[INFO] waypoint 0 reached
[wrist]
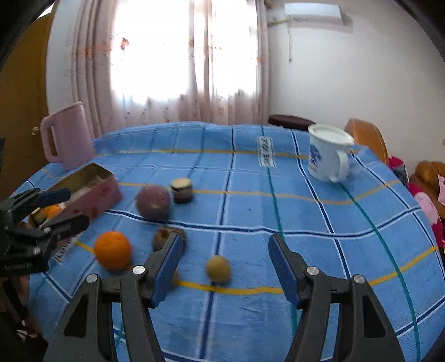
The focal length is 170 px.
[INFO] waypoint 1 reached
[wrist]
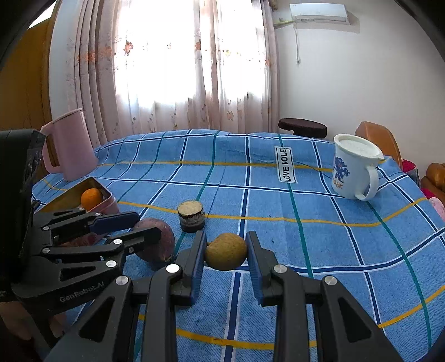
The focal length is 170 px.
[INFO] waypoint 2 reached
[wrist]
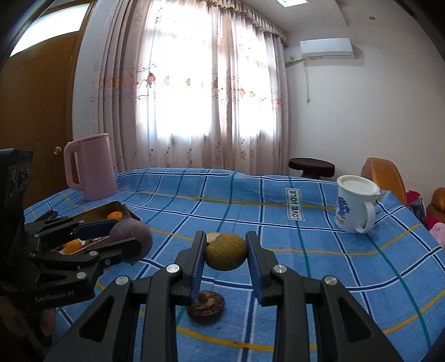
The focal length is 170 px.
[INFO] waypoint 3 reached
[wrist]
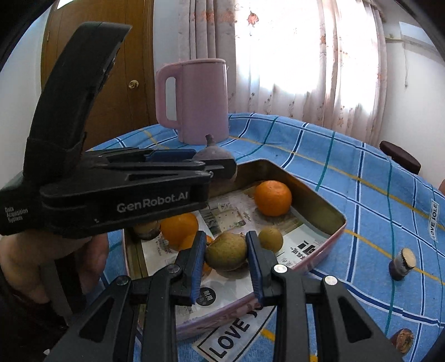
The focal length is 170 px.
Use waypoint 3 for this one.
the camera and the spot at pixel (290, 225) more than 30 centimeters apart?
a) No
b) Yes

a) No

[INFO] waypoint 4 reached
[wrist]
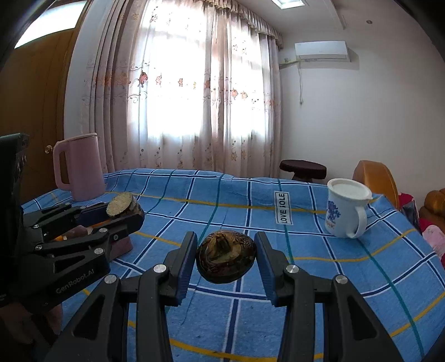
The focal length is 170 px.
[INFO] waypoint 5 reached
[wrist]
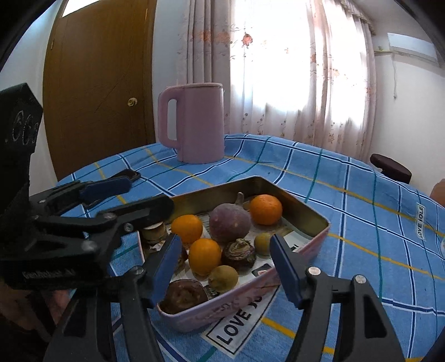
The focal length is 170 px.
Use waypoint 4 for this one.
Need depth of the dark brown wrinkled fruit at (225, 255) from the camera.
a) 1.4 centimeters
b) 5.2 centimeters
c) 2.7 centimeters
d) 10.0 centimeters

d) 10.0 centimeters

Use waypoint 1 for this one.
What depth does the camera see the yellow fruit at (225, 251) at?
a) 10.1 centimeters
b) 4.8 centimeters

a) 10.1 centimeters

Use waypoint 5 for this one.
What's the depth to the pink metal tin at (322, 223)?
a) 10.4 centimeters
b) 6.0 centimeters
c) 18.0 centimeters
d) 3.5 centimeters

c) 18.0 centimeters

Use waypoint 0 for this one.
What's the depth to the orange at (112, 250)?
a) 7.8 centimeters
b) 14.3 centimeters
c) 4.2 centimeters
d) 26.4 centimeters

b) 14.3 centimeters

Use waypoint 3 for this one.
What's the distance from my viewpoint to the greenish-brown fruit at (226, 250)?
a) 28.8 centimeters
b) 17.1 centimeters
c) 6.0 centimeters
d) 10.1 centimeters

d) 10.1 centimeters

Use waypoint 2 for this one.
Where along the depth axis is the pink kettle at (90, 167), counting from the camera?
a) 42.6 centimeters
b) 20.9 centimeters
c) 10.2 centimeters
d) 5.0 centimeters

a) 42.6 centimeters

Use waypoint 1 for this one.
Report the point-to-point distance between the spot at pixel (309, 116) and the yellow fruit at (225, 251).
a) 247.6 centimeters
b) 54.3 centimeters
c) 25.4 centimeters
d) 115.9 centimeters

a) 247.6 centimeters

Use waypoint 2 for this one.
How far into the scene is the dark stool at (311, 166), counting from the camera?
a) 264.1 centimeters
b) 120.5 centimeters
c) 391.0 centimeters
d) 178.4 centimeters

d) 178.4 centimeters

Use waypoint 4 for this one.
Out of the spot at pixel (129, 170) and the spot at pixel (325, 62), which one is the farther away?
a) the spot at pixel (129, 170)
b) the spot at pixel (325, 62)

b) the spot at pixel (325, 62)

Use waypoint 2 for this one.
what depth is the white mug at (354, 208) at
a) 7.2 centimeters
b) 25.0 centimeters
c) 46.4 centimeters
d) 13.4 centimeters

b) 25.0 centimeters

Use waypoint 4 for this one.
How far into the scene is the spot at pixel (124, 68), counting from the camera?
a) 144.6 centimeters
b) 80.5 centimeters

b) 80.5 centimeters

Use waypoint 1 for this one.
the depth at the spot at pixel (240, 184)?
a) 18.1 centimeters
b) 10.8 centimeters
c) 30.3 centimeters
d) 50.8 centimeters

c) 30.3 centimeters

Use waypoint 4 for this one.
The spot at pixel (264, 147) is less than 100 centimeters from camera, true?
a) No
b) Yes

a) No

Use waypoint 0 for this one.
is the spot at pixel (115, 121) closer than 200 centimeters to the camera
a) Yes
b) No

a) Yes

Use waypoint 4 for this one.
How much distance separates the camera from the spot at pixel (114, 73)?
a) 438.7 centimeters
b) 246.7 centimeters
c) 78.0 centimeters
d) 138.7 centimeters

c) 78.0 centimeters

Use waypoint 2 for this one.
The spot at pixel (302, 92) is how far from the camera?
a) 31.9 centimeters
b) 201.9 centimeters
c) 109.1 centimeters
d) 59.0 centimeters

b) 201.9 centimeters

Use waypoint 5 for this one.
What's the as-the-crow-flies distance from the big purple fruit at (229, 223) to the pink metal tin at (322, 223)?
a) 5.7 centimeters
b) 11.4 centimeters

b) 11.4 centimeters

